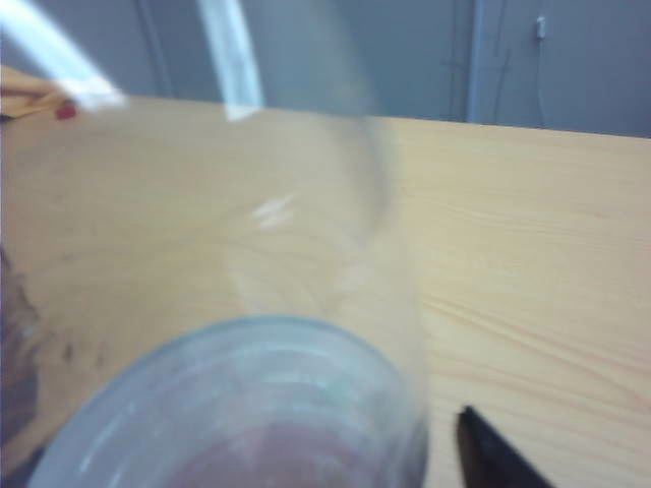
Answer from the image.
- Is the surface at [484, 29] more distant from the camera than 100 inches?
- No.
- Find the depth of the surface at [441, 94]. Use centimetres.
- The depth is 175.9 centimetres.
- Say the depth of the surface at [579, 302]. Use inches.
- It's roughly 11.2 inches from the lens.
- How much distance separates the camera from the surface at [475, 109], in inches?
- Around 67.8 inches.
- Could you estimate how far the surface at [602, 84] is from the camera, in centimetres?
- Around 147.6 centimetres.
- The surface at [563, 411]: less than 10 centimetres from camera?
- No.
